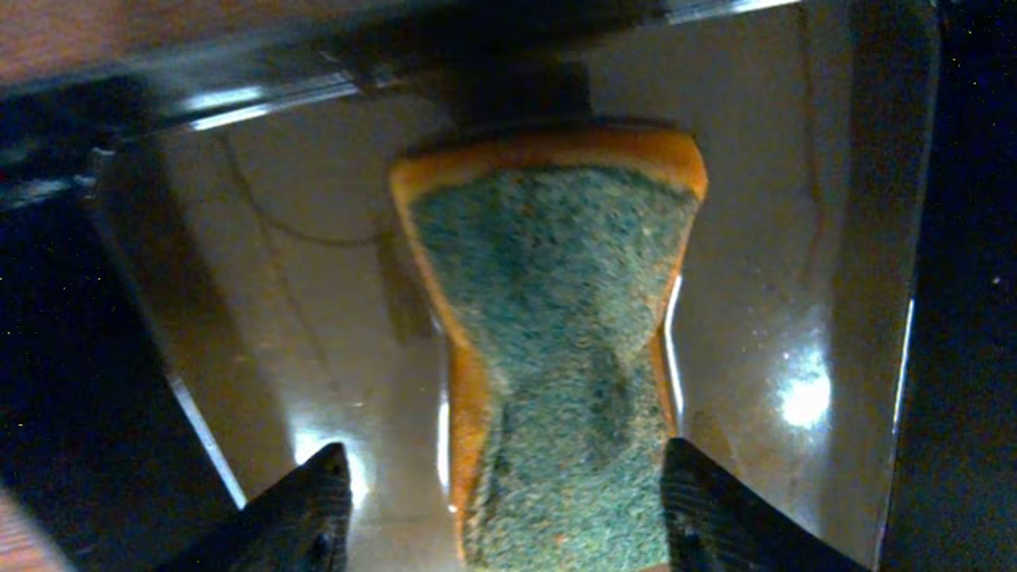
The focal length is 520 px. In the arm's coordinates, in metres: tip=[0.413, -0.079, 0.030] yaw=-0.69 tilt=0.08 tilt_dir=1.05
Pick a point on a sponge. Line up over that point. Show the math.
Sponge: at (555, 318)
Going straight down, the gripper lands at: (507, 414)
Error right in the picture ≈ 0.009 m
Error up in the picture ≈ 0.022 m
Picture right, in the arm's axes = (cos(yaw), sin(yaw)) = (cos(-0.69), sin(-0.69)) = (0.771, -0.637)
Picture up, in the arm's axes = (-sin(yaw), cos(yaw)) = (0.637, 0.771)
Move = error right × picture right + error up × picture up = 0.009 × (0.771, -0.637) + 0.022 × (0.637, 0.771) = (0.021, 0.011) m
Target = tip + move = (0.413, -0.079) + (0.021, 0.011) = (0.434, -0.068) m
Length of the move = √(0.021² + 0.011²) = 0.024 m
Lined up to begin with (within 0.02 m)? 0.024 ≥ 0.02, so no
